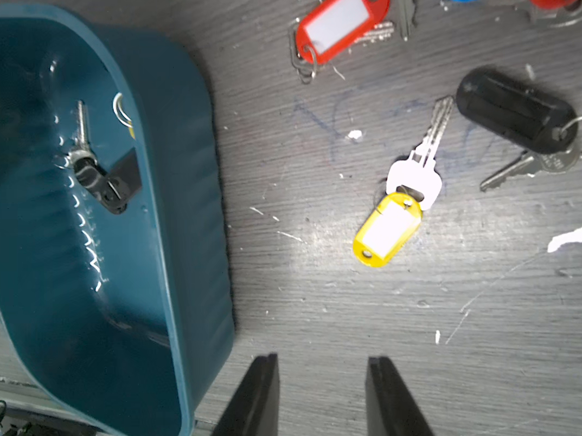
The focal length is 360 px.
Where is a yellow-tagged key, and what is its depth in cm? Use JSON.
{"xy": [392, 222], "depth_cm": 18.9}
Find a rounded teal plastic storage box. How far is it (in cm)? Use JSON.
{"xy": [110, 288], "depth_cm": 29.4}
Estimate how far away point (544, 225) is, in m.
0.17
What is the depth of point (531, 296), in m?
0.18
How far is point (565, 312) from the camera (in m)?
0.17
